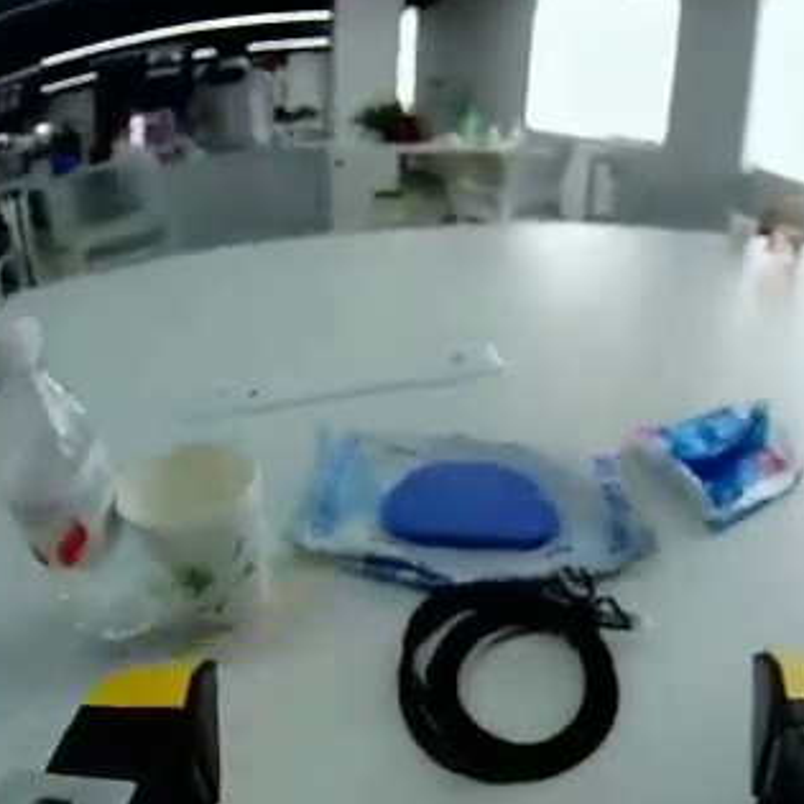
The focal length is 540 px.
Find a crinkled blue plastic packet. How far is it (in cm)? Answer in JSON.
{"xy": [345, 514], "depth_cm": 32.3}
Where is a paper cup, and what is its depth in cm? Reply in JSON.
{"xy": [192, 501], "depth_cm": 24.1}
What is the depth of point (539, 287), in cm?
72.7
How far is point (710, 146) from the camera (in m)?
2.350
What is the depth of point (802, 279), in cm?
96.7
